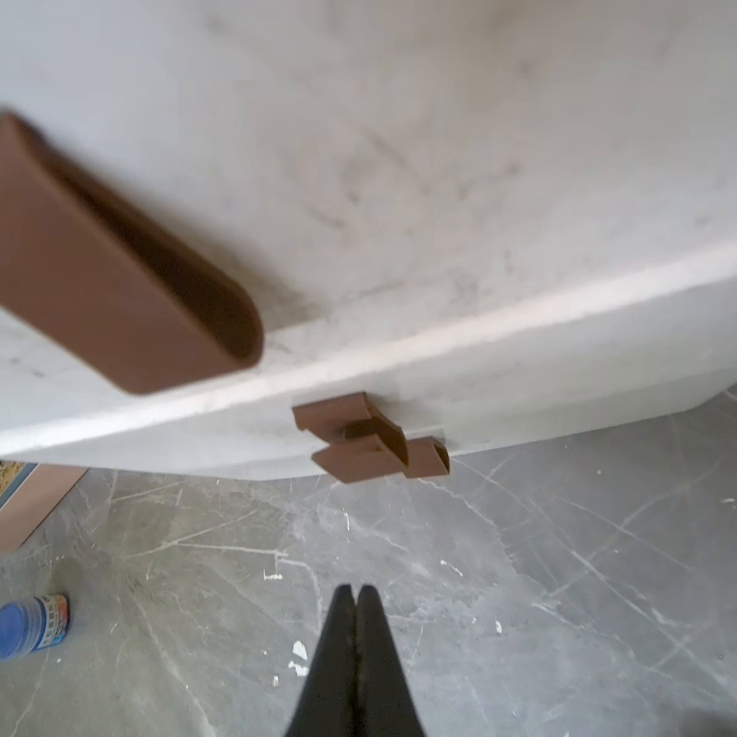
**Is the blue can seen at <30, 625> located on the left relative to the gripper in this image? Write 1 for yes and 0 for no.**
1

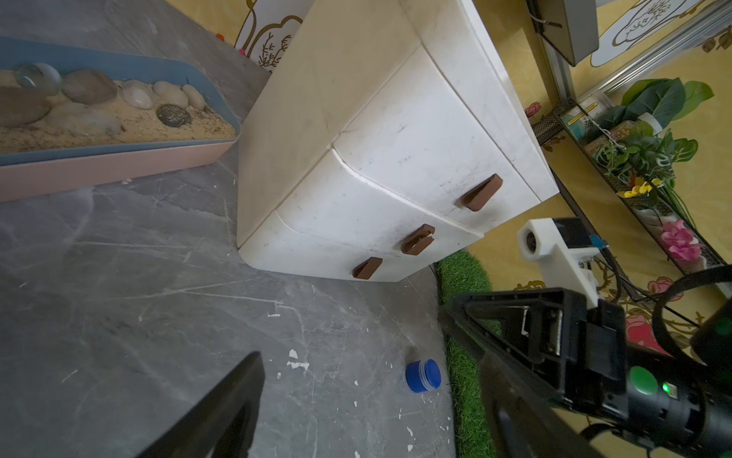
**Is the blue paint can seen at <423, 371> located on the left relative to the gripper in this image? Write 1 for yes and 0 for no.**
0

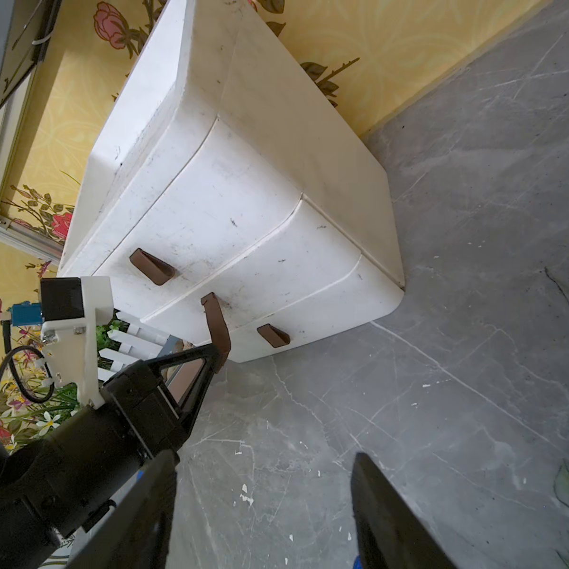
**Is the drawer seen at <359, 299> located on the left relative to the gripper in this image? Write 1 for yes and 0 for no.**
0

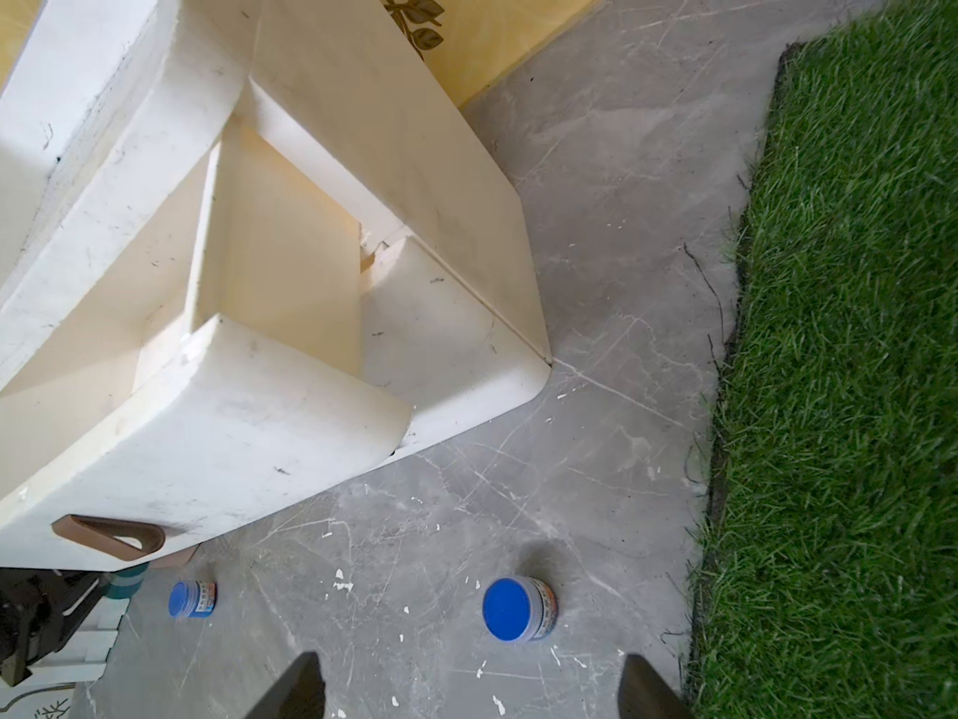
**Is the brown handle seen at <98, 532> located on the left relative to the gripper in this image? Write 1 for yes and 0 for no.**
1

